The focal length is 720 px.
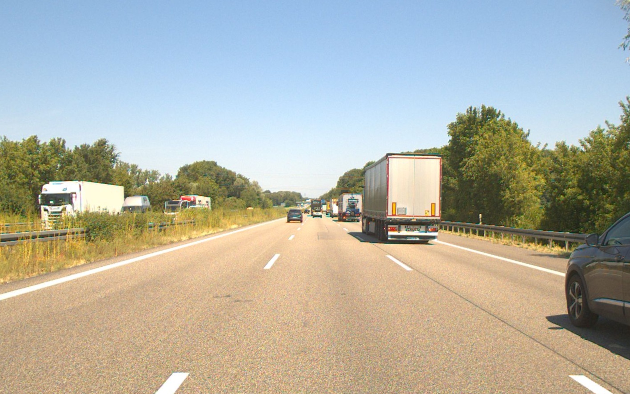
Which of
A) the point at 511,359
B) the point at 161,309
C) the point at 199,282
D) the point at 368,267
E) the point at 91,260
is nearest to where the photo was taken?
the point at 511,359

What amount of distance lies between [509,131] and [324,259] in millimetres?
32386

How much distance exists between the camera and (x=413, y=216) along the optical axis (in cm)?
3206

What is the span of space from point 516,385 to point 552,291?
787cm

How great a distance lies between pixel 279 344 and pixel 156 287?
6272 millimetres

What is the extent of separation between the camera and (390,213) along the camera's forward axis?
3168 centimetres

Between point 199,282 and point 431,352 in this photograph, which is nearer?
point 431,352

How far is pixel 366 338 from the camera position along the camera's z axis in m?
8.52

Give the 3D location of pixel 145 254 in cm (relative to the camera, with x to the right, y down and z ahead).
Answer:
(-537, 173, 2294)

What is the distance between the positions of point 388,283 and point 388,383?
342 inches

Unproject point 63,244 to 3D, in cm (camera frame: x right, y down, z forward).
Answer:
(-762, 137, 2194)

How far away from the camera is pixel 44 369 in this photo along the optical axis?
685 centimetres

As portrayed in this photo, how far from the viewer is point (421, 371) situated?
6.82 m

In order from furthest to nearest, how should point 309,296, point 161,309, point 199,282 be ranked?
point 199,282, point 309,296, point 161,309

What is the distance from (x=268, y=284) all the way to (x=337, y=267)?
4563 millimetres

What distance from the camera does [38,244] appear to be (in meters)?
19.2

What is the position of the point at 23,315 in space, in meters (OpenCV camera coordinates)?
(-4.07, 1.58, 10.13)

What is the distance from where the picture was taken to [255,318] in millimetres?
10178

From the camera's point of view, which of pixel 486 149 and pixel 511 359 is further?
pixel 486 149

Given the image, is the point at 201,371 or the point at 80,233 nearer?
the point at 201,371

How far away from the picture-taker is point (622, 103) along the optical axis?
28732 mm

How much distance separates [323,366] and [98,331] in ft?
10.8

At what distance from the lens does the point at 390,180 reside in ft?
104
